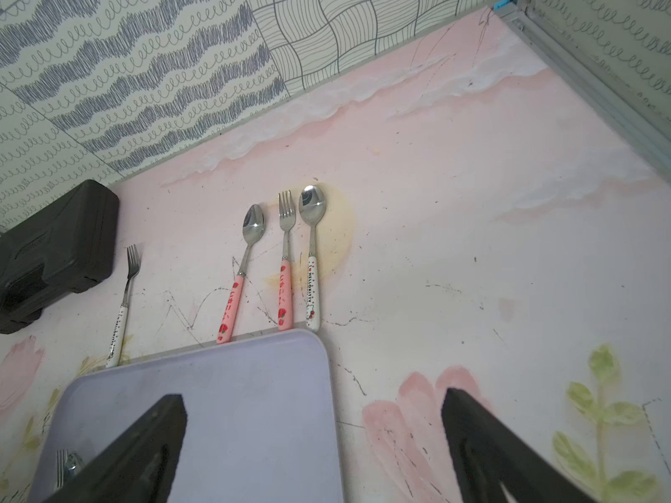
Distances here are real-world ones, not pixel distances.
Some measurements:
line length pixel (424, 478) to pixel (379, 76) ... 0.476 m
pixel (424, 478) camera depth ... 0.230 m
less depth (pixel (350, 92) vs pixel (205, 376)) ... pixel (205, 376)
distance from camera to pixel (379, 76) ... 0.449 m
depth reading for pixel (148, 273) ... 0.418 m
